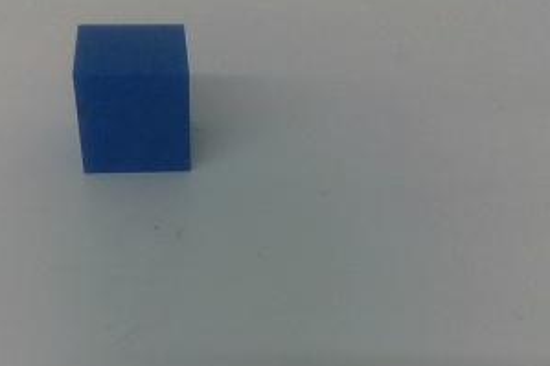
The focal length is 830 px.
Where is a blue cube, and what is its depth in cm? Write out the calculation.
Location: (133, 96)
Opposite edges: (131, 24), (131, 171)
Size in pixels = 171 − 24 = 147 px
True size ≈ 6.9 cm
Distance = focal length × true size / size in pixels = 830 × 6.9 / 147 = 39.0 cm
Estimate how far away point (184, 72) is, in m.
0.363
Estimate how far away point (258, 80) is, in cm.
46.9
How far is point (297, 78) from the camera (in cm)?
47.2
